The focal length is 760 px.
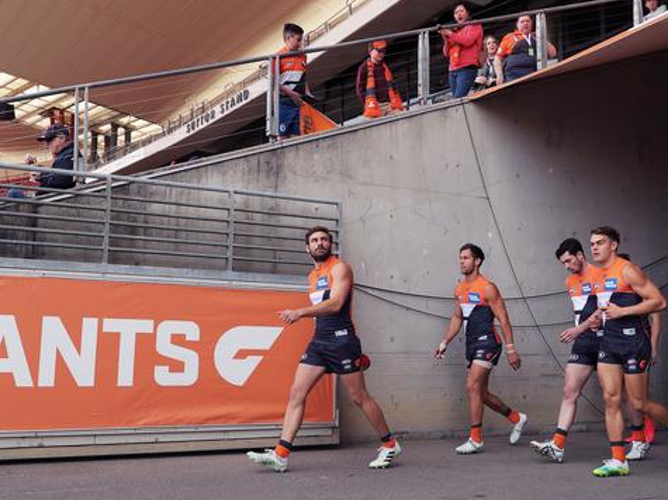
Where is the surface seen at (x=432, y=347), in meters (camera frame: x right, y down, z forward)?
(1.09, 1.08, 8.33)

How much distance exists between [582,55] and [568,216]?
239 cm

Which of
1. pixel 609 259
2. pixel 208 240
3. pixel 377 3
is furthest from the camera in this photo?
pixel 377 3

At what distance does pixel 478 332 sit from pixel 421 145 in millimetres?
2448

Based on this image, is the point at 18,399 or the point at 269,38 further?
the point at 269,38

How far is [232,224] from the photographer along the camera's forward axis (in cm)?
755

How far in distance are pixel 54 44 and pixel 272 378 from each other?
22541mm

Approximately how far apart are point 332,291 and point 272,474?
148 centimetres

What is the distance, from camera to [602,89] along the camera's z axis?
9.93 m

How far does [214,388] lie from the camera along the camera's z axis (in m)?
6.96

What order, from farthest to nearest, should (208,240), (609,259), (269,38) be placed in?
(269,38) > (208,240) > (609,259)

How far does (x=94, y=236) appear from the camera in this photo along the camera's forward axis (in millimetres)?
7079

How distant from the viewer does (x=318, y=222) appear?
818 cm

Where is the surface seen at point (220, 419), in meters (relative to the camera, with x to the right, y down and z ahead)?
(-1.04, 1.55, 6.94)

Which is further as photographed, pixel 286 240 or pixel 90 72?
pixel 90 72

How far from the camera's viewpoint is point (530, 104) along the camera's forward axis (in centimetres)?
924

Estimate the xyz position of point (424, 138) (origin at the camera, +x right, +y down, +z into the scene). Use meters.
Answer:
(1.04, -1.30, 8.77)

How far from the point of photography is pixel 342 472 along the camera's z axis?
588cm

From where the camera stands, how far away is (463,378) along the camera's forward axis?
331 inches

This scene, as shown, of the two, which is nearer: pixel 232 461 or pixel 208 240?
pixel 232 461

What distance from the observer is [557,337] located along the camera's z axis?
9097 mm

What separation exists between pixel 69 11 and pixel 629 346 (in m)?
23.4

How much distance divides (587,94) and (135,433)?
693 cm
